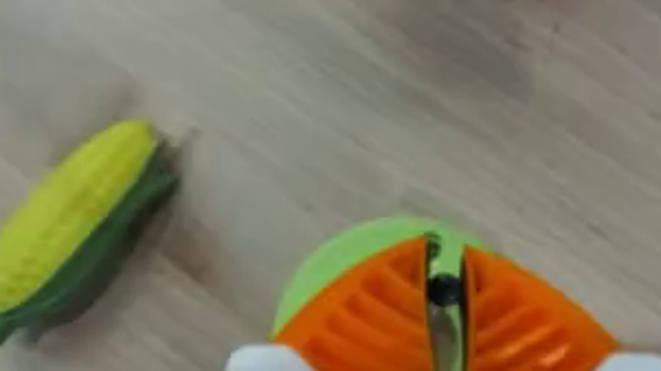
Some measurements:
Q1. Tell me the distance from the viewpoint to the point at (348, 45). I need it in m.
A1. Roughly 0.315 m.

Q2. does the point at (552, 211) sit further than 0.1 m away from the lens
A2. yes

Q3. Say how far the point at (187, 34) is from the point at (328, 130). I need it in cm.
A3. Around 7.0 cm, point to point.

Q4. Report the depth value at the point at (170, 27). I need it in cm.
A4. That's 33.1 cm.

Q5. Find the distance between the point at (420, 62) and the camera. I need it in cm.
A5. Looks like 30.7 cm.

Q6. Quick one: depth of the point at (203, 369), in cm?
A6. I'd say 29.2 cm.

